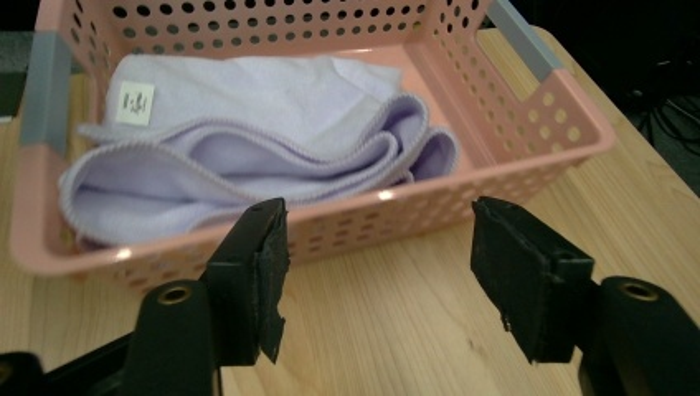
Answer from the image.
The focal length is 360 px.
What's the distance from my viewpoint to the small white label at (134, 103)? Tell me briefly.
The camera is 0.224 meters from the small white label at (134, 103).
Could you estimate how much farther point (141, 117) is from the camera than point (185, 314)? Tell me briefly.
About 0.164 meters.
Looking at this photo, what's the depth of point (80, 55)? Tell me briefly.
Close to 0.212 meters.
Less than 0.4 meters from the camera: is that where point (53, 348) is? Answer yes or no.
Yes.
